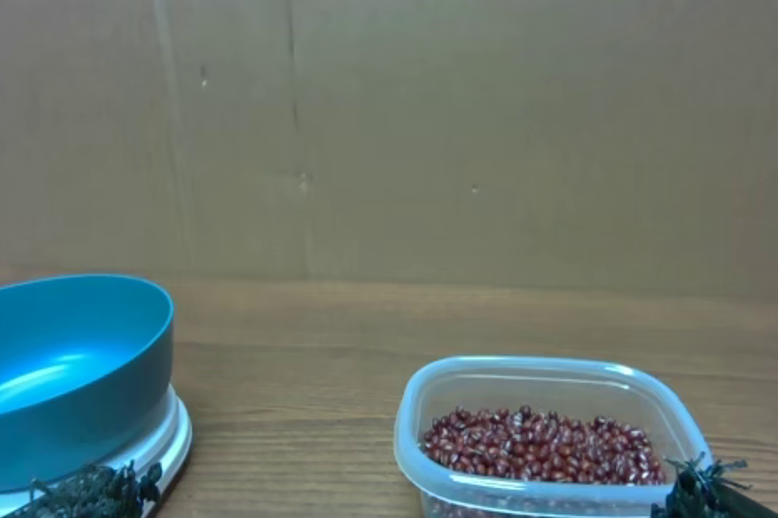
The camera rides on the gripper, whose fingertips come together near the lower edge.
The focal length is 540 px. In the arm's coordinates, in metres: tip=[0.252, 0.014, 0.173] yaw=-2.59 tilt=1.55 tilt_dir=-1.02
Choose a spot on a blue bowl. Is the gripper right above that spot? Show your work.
Blue bowl: at (22, 373)
Where the gripper would land: below the image
Error right in the image ≈ -0.269 m
Error up in the image ≈ 0.242 m
Image right, in the arm's axes = (cos(yaw), sin(yaw)) = (cos(-2.59), sin(-2.59)) = (-0.852, -0.524)
Image up, in the arm's axes = (-sin(yaw), cos(yaw)) = (0.524, -0.852)
Move = error right × image right + error up × image up = -0.269 × (-0.852, -0.524) + 0.242 × (0.524, -0.852) = (0.356, -0.065) m
New position = tip + move = (0.252, 0.014) + (0.356, -0.065) = (0.608, -0.051) m
Distance to move = √(0.356² + (-0.065)²) = 0.362 m
Lined up (within 0.02 m)? 0.362 ≥ 0.02, so no
